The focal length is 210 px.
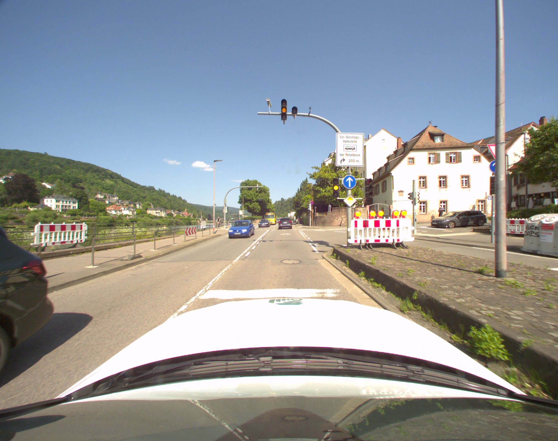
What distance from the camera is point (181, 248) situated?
441 inches

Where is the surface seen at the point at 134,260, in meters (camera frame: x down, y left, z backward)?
(1.48, 5.39, -7.57)

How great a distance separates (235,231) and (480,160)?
31.1m

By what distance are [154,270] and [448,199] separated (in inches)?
1256

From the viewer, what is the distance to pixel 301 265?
6767 millimetres

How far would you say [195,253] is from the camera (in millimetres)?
9578

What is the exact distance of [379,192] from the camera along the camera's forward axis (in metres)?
31.8

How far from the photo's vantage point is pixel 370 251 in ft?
22.4

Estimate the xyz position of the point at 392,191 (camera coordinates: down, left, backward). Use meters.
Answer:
(-3.57, -14.27, -27.25)

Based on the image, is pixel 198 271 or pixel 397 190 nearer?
pixel 198 271

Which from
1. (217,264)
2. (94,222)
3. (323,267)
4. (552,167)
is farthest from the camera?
(552,167)

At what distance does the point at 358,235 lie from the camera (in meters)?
15.7

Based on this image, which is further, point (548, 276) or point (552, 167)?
point (552, 167)

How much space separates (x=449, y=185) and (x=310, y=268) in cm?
2894

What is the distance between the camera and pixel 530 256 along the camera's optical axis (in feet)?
24.7

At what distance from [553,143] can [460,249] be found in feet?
45.3

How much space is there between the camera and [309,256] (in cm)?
839

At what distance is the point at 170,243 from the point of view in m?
12.3

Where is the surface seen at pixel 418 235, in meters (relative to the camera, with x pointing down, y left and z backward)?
(1.09, -9.25, -14.23)

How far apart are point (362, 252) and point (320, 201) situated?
2665cm

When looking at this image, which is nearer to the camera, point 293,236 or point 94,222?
point 94,222

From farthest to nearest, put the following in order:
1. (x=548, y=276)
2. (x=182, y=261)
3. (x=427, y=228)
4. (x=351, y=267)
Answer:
(x=427, y=228) > (x=182, y=261) > (x=351, y=267) > (x=548, y=276)

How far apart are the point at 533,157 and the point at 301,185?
42.4 m
